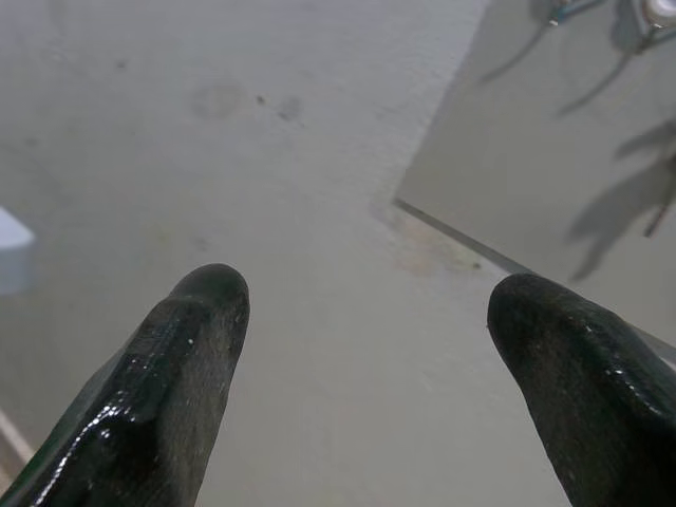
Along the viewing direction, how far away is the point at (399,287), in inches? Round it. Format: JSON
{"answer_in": 15}
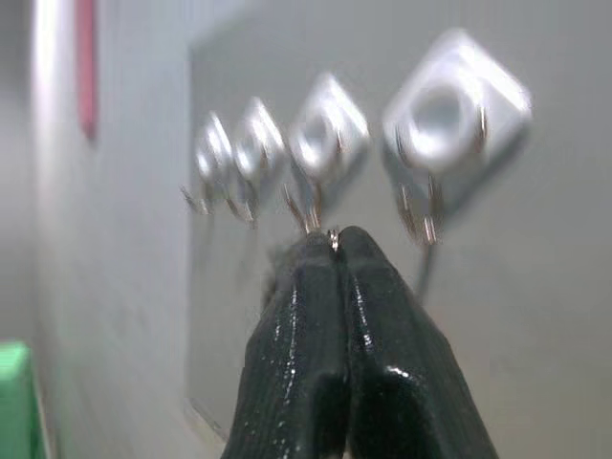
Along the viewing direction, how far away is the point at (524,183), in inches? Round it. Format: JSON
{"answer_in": 4}
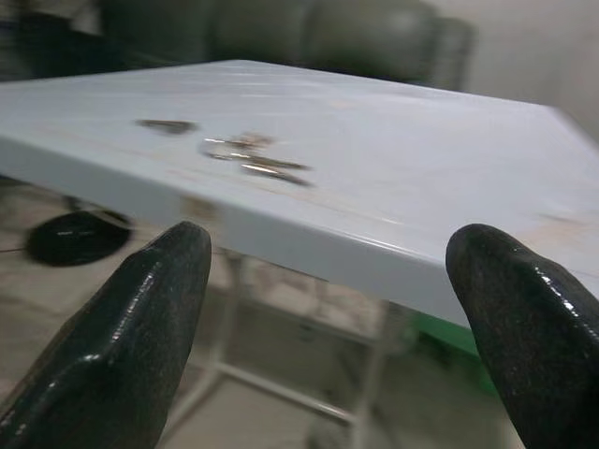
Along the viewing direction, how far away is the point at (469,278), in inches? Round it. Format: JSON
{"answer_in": 4}
